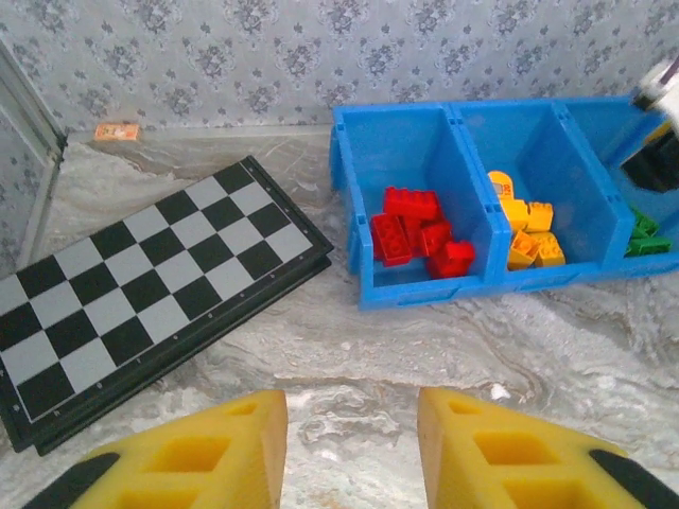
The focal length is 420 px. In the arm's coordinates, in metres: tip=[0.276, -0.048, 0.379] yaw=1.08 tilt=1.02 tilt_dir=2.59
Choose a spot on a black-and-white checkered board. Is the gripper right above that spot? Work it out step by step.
Black-and-white checkered board: pixel (117, 308)
Spot straight below the gripper: (315, 493)
Offset right in the picture ≈ -0.214 m
Offset up in the picture ≈ 0.166 m
Picture right, in the arm's axes = (cos(yaw), sin(yaw)) = (cos(1.08), sin(1.08)) = (0.471, 0.882)
Picture up, in the arm's axes = (-sin(yaw), cos(yaw)) = (-0.882, 0.471)
Move = offset right × picture right + offset up × picture up = -0.214 × (0.471, 0.882) + 0.166 × (-0.882, 0.471) = (-0.247, -0.111) m
Goal = tip + move = (0.276, -0.048) + (-0.247, -0.111) = (0.029, -0.159) m
Length of the move = √((-0.247)² + (-0.111)²) = 0.271 m
Lined up (within 0.02 m)? 0.271 ≥ 0.02, so no
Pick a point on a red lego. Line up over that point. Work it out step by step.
Red lego: pixel (451, 262)
Spot straight below the gripper: (315, 493)
Offset right in the picture ≈ 0.148 m
Offset up in the picture ≈ 0.231 m
Picture right, in the arm's axes = (cos(yaw), sin(yaw)) = (cos(1.08), sin(1.08)) = (0.471, 0.882)
Picture up, in the arm's axes = (-sin(yaw), cos(yaw)) = (-0.882, 0.471)
Move = offset right × picture right + offset up × picture up = 0.148 × (0.471, 0.882) + 0.231 × (-0.882, 0.471) = (-0.134, 0.239) m
Goal = tip + move = (0.276, -0.048) + (-0.134, 0.239) = (0.142, 0.191) m
Length of the move = √((-0.134)² + 0.239²) = 0.274 m
Lined up before the move (within 0.02 m)? 0.274 ≥ 0.02, so no
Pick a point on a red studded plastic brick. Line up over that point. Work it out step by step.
Red studded plastic brick: pixel (401, 202)
Spot straight below the gripper: (315, 493)
Offset right in the picture ≈ 0.093 m
Offset up in the picture ≈ 0.308 m
Picture right, in the arm's axes = (cos(yaw), sin(yaw)) = (cos(1.08), sin(1.08)) = (0.471, 0.882)
Picture up, in the arm's axes = (-sin(yaw), cos(yaw)) = (-0.882, 0.471)
Move = offset right × picture right + offset up × picture up = 0.093 × (0.471, 0.882) + 0.308 × (-0.882, 0.471) = (-0.228, 0.227) m
Goal = tip + move = (0.276, -0.048) + (-0.228, 0.227) = (0.048, 0.179) m
Length of the move = √((-0.228)² + 0.227²) = 0.322 m
Lined up before the move (within 0.02 m)? 0.322 ≥ 0.02, so no
